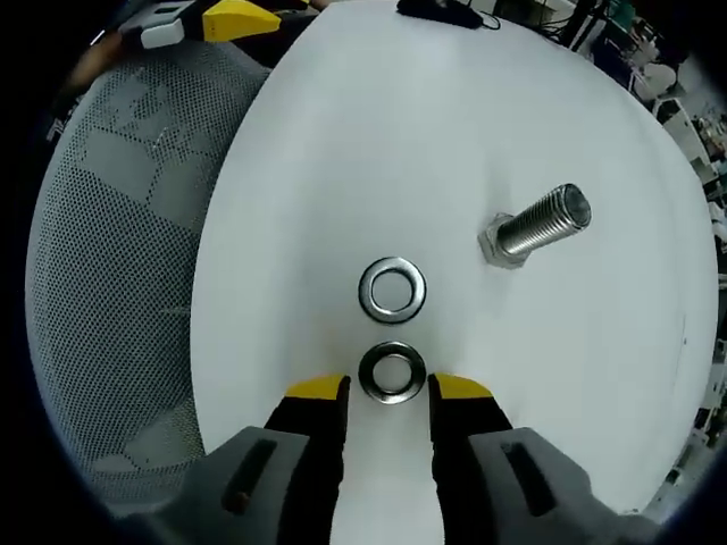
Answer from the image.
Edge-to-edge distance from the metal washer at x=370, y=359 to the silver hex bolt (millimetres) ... 62
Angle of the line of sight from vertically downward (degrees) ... 9
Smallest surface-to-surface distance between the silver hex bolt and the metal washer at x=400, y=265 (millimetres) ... 35
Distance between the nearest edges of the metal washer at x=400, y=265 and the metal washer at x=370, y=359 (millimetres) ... 10
